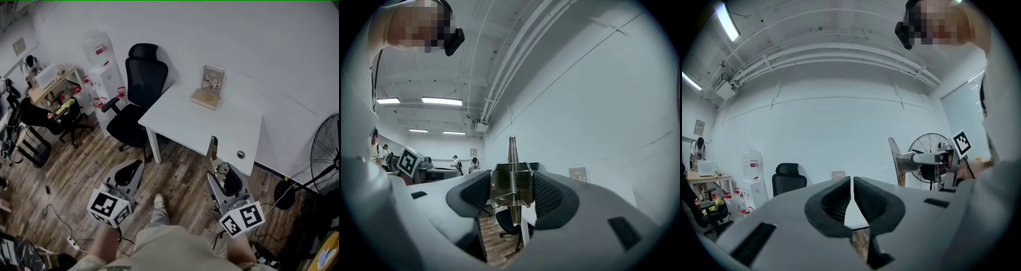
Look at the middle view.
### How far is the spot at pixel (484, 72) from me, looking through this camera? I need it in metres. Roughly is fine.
About 2.06m.

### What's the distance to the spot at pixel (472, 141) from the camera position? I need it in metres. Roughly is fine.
It's 5.69m away.

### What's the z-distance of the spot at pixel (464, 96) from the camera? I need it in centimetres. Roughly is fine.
I'd estimate 272cm.

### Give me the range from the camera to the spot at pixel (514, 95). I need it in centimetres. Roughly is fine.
Approximately 195cm.

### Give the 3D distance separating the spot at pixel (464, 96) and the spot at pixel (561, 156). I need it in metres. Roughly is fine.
Approximately 3.51m.

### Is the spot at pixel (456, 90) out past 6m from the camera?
No.

